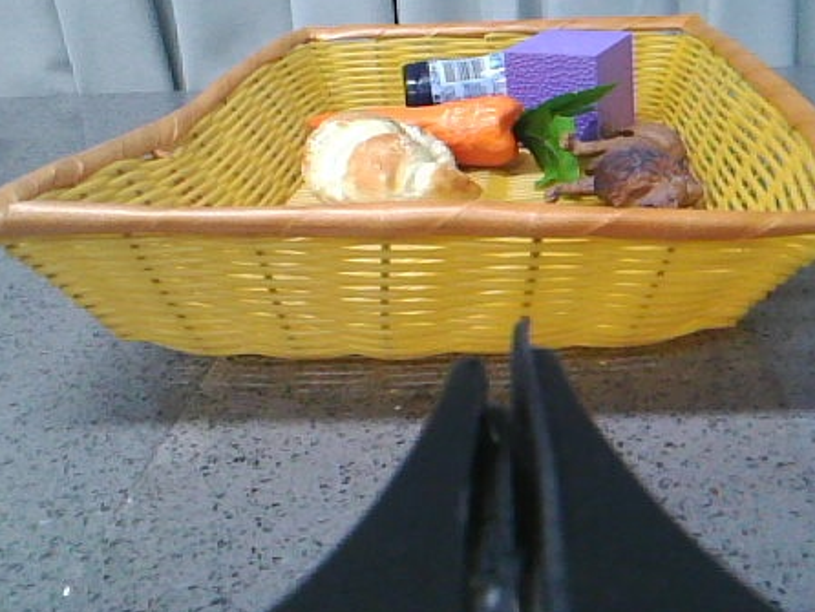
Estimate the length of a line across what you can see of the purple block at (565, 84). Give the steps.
Physical size ≈ 8.1 cm
Endpoints: (507, 84), (635, 84)
Size in pixels = 635 − 507 = 128 px
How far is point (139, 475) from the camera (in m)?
0.284
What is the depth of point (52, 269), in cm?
28.2
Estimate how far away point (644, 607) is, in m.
0.062
